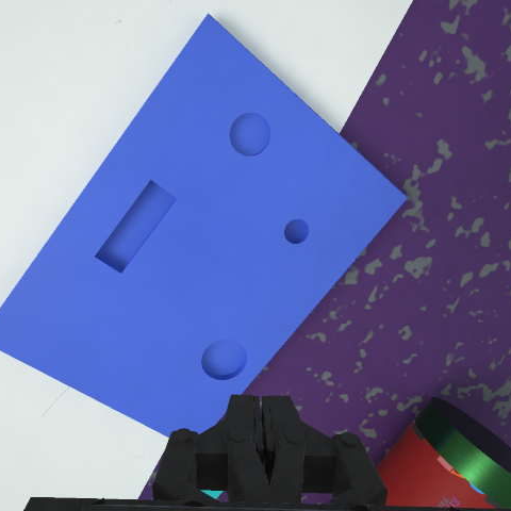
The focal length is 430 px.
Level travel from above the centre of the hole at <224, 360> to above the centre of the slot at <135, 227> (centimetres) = 8 cm
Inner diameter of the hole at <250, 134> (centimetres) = 2 cm
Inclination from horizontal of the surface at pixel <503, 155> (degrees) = 0 degrees
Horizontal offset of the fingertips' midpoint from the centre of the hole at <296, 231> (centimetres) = 5 cm
